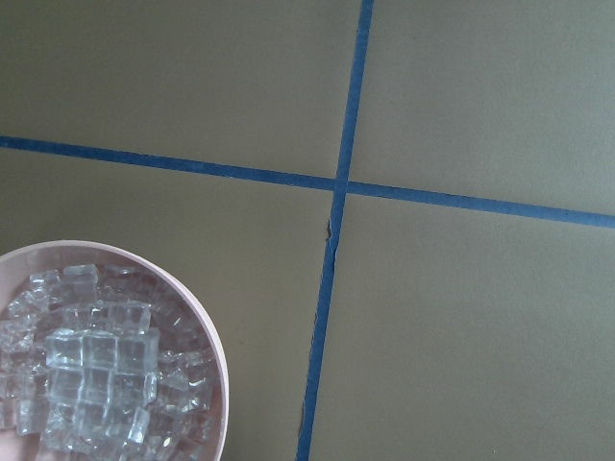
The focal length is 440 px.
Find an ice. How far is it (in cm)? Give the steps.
Pixel: (62, 345)
Edges: (63, 328), (63, 365)
Apparent size = 365 - 328 = 37 px
Physical size ≈ 2.5 cm
Depth = focal length · physical size / apparent size = 440 · 2.5 / 37 = 29.7 cm
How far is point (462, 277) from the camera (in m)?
0.366
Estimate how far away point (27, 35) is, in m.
0.386
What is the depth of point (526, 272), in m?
0.364
